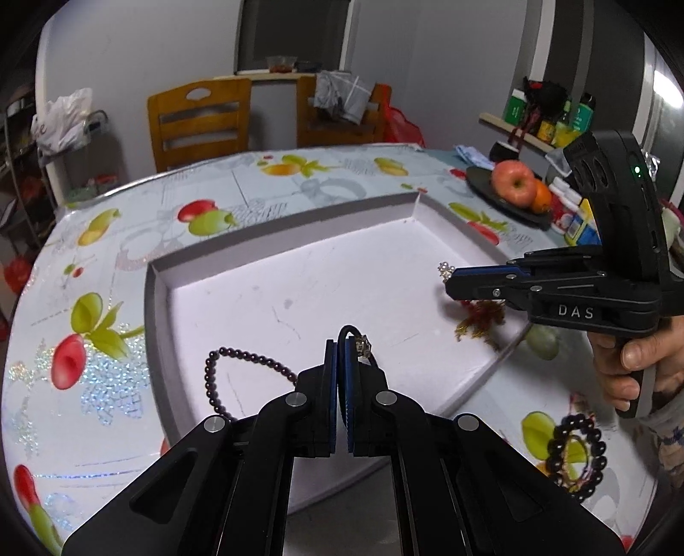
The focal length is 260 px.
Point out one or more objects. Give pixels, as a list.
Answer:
- dark beaded bracelet (240, 368)
- bench (107, 265)
- black bead bracelet (577, 458)

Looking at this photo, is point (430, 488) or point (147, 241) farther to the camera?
point (147, 241)

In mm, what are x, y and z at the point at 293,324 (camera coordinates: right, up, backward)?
(-36, -30, -187)

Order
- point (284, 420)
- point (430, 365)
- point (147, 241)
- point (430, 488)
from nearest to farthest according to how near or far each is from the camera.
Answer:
point (430, 488) → point (284, 420) → point (430, 365) → point (147, 241)

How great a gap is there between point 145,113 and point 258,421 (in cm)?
122.8

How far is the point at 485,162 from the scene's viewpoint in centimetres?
55.8

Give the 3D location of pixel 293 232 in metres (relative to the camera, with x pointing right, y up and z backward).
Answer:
(-0.045, 0.045, -0.232)

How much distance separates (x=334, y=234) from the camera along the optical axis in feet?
0.855

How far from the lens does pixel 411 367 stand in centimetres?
17.4

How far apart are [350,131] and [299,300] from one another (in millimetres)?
1069

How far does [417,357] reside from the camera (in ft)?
0.591

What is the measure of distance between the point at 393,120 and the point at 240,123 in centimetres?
65.7

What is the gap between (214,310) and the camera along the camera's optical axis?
18.4 centimetres

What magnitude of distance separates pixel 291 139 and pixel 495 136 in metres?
0.907

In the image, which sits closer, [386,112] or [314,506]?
[314,506]

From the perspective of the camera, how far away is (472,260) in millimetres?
259

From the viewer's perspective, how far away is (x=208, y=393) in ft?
0.446

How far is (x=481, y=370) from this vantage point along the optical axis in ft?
0.577
